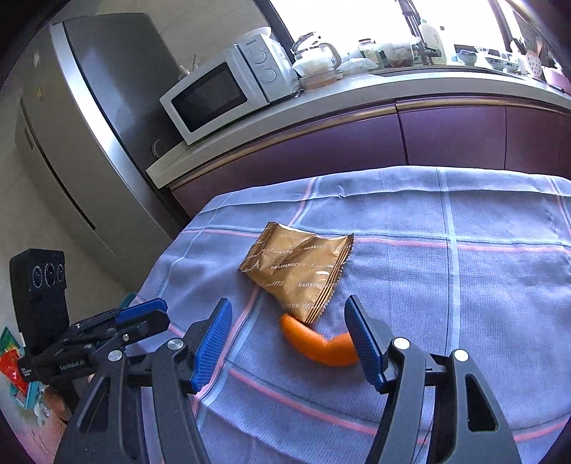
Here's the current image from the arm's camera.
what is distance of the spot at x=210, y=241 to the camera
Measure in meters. 0.300 meters
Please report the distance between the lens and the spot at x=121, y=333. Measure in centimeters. 10.9 centimeters
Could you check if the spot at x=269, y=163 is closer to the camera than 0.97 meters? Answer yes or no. yes
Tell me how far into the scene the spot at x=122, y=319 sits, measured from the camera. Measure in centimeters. 12.1 centimeters
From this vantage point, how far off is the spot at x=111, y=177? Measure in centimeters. 52.3 centimeters
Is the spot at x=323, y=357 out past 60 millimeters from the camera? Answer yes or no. yes
